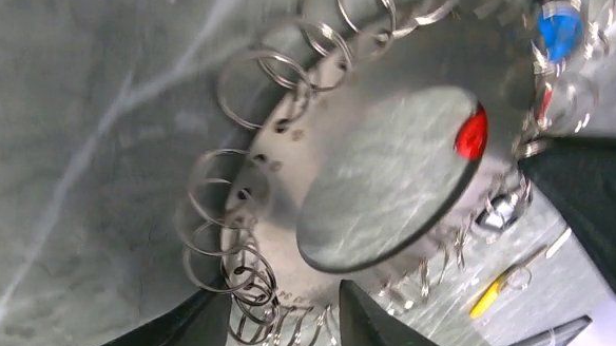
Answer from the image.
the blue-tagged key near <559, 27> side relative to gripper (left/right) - right
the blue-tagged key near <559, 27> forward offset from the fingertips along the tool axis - 6.9 cm
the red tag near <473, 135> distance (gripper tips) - 9.7 cm
